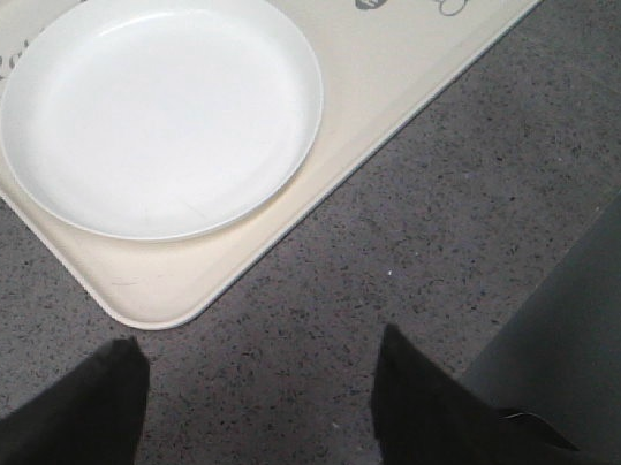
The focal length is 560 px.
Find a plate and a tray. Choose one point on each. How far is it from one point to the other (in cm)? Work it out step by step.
Plate: at (158, 117), depth: about 33.9 cm
Tray: at (388, 54), depth: about 35.4 cm
Difference across the image: about 14.7 cm
Depth difference = 35.4 - 33.9 = 1.5 cm
Distance = sqrt(difference across the image^2 + depth difference^2) = sqrt(14.7^2 + 1.5^2) = 14.8 cm
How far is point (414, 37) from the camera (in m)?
0.358
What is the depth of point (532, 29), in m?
0.357
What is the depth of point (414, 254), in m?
0.296
